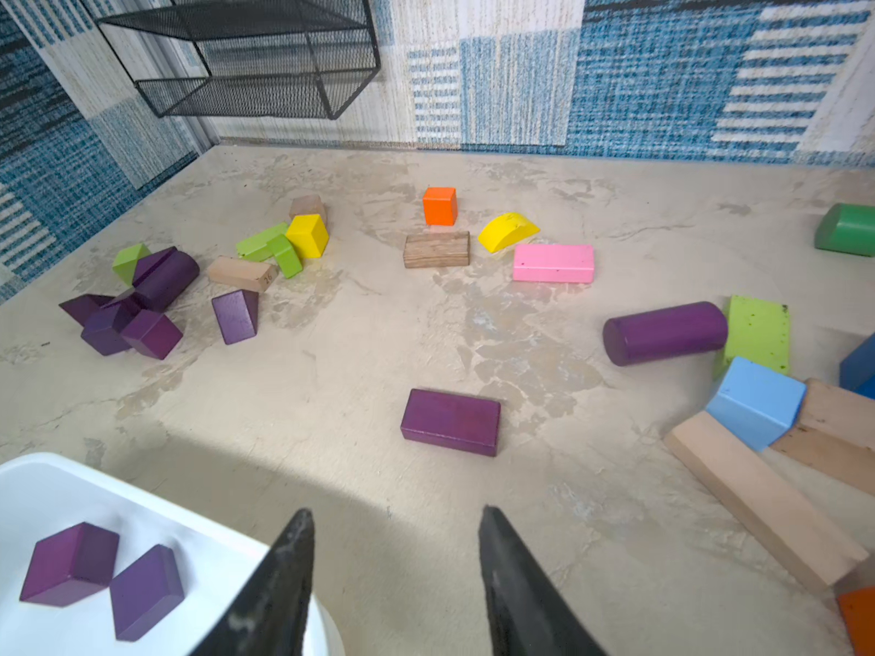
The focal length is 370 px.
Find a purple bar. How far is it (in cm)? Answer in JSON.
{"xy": [150, 333], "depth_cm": 32.2}
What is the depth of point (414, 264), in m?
0.343
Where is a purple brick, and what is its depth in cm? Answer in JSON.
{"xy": [74, 556], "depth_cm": 20.6}
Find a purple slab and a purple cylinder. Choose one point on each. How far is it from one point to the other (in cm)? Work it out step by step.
Purple slab: pixel (445, 420), depth ≈ 23.1 cm
Purple cylinder: pixel (664, 333), depth ≈ 22.6 cm
Offset in the image plane ≈ 14.3 cm
Depth offset = 23.1 - 22.6 = 0.5 cm
Total distance = √(offset in the image plane² + depth offset²) = √(14.3² + 0.5²) = 14.3 cm
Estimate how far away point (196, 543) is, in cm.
22.3
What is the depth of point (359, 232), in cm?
40.2
